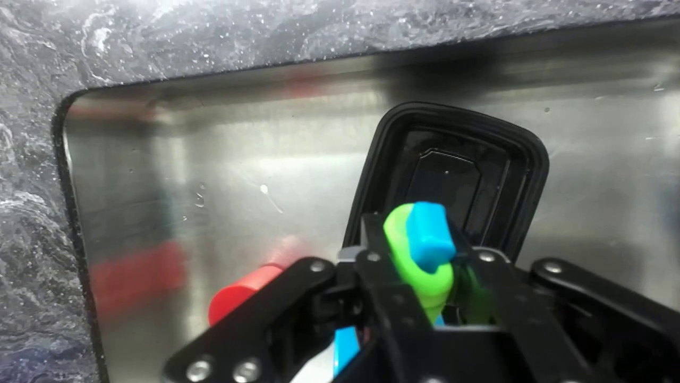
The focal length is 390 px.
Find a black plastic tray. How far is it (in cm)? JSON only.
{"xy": [452, 157], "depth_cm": 39.5}
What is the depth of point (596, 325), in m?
0.109
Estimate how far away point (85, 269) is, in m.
0.359
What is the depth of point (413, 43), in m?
0.244
